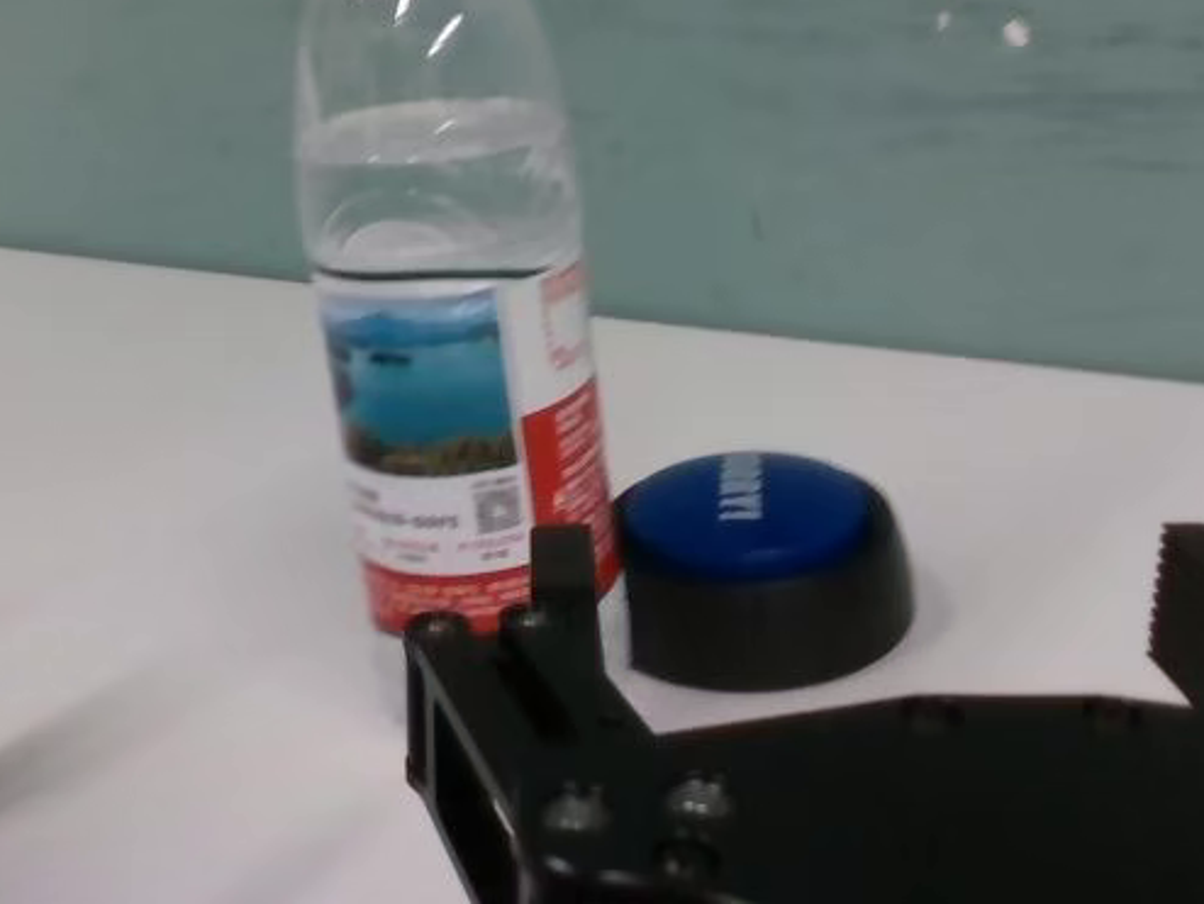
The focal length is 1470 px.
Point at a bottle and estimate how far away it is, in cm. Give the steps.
Location: (435, 149)
Edge pixels: (302, 233), (576, 188)
Span in pixels = sqrt((576 - 302)^2 + (233 - 188)^2) = 278 px
Actual span: about 6.1 cm
Distance from the camera = focal length * actual span / span in pixels = 1470 * 6.1 / 278 = 32.3 cm
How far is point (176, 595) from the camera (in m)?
0.459
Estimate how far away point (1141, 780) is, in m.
0.112
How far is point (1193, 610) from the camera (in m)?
0.164
